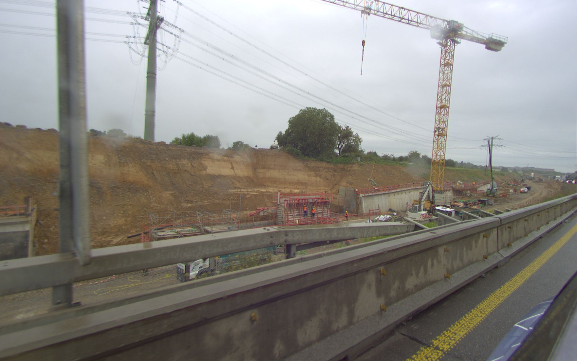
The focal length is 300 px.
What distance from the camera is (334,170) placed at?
254 ft

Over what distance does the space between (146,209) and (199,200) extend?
33.5 feet

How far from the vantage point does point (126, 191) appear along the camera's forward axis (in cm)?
4634

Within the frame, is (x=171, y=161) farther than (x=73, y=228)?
Yes

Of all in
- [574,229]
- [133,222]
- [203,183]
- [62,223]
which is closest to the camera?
[574,229]

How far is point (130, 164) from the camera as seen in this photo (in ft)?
168

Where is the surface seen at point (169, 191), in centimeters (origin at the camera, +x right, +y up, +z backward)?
(-2039, -239, -5290)

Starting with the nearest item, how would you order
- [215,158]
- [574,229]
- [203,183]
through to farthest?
[574,229] < [203,183] < [215,158]

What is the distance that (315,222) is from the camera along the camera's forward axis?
47089 mm

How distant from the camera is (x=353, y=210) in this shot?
199 feet

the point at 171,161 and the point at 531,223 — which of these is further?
the point at 171,161

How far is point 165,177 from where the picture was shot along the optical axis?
5545 cm

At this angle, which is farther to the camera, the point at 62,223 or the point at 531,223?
the point at 62,223

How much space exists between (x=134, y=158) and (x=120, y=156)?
222 cm

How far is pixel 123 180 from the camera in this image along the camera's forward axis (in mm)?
47714

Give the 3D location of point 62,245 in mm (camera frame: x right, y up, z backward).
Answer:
(-25444, -7602, -34239)

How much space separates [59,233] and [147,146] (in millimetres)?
27477

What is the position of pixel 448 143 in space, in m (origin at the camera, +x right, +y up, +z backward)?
(30.52, 6.01, -55.65)

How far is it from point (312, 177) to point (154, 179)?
120 ft

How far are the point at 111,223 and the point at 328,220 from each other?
100 ft

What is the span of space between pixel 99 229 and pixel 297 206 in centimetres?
2772

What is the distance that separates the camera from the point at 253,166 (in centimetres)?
7509

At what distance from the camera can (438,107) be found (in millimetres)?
55635
